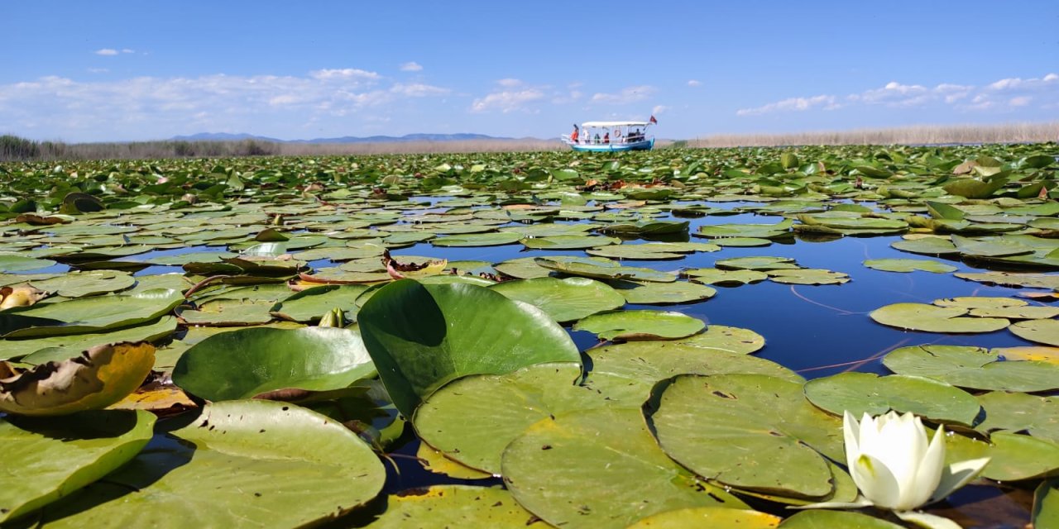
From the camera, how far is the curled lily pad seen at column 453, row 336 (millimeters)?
Around 787 mm.
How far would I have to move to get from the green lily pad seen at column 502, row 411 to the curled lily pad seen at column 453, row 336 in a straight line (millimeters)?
About 93 mm, straight-line.
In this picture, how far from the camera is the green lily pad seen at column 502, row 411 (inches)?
29.4 in or so.
